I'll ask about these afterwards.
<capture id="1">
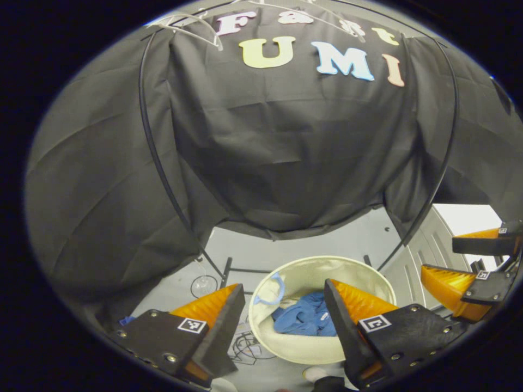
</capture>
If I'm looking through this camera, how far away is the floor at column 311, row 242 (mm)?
1326 mm
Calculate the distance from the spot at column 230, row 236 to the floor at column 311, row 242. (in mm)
695 mm
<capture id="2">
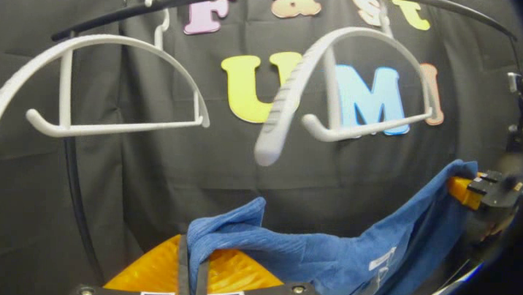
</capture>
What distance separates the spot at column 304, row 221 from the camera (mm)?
830 mm
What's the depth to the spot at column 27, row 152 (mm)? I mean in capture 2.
498 mm
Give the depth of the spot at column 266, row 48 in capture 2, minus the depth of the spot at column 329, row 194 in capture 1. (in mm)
-290 mm
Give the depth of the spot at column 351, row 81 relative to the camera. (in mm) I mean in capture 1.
601 mm
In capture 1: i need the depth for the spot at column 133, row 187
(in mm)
834 mm
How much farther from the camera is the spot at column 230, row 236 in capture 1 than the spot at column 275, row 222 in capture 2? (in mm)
645 mm
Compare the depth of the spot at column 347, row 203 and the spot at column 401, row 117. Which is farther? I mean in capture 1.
the spot at column 347, row 203
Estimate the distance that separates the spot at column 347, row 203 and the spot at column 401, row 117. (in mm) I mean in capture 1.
830 mm
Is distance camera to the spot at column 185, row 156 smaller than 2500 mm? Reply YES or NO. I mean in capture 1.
YES
